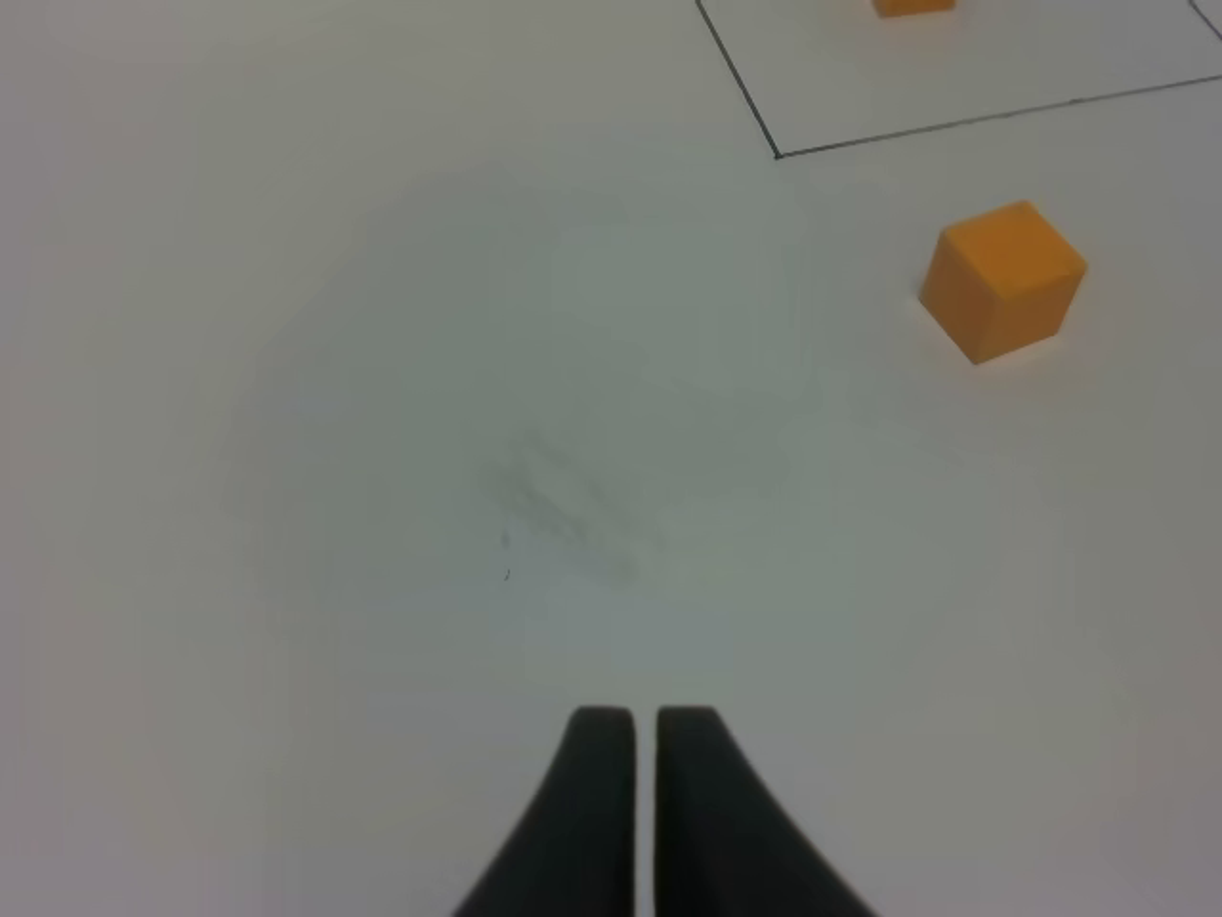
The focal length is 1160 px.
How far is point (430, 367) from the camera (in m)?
0.421
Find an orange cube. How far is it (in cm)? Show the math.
Pixel: (1003, 281)
Endpoints: (953, 223), (1050, 337)
Span in the image = √((1050 − 953)² + (337 − 223)²) = 150 px
True span ≈ 5.5 cm
Distance = focal length × true span ÷ span in the image = 1160 × 5.5 ÷ 150 = 42.5 cm
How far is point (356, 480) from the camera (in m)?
0.393
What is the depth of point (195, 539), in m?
0.380
